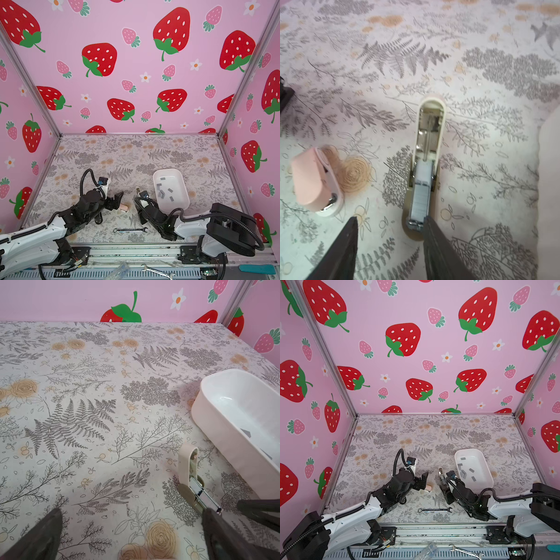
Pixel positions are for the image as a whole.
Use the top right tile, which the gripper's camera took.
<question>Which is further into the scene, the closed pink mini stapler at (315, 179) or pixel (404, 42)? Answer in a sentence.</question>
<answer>From the camera's viewpoint, the farther of the closed pink mini stapler at (315, 179) and pixel (404, 42) is pixel (404, 42).</answer>
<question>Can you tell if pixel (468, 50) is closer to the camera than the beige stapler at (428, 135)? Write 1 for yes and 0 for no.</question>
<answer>0</answer>
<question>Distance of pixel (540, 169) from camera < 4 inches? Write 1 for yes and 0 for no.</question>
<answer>0</answer>
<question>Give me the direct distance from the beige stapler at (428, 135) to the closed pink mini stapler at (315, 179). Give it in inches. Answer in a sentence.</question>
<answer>The closed pink mini stapler at (315, 179) lies at a distance from the beige stapler at (428, 135) of about 3.9 inches.</answer>
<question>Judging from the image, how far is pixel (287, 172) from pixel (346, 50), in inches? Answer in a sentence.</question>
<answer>The distance of pixel (287, 172) from pixel (346, 50) is about 8.9 inches.</answer>
